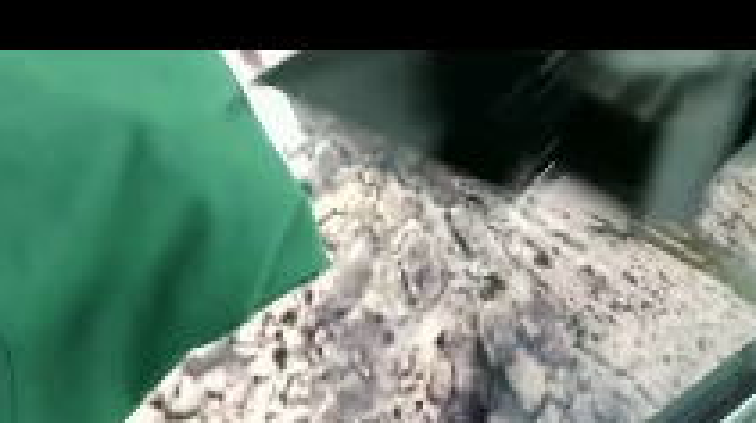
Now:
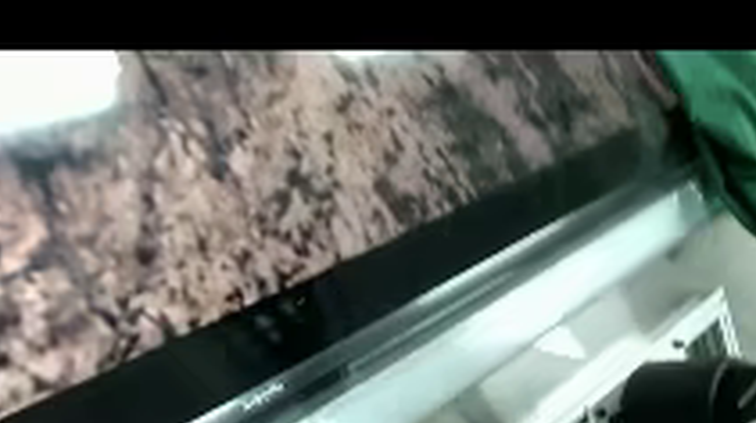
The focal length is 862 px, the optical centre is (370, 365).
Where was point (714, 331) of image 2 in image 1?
out of view
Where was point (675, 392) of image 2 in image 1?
out of view
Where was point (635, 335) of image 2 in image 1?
out of view
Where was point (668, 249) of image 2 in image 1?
out of view
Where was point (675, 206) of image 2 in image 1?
out of view
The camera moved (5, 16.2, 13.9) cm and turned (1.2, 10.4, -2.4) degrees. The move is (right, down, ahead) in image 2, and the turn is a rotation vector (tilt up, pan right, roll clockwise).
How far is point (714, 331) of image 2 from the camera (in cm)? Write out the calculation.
In image 1: out of view, so can't triangulate
Estimated depth ≈ 75.4 cm
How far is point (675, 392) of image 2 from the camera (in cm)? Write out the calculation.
In image 1: out of view, so can't triangulate
Estimated depth ≈ 60.7 cm
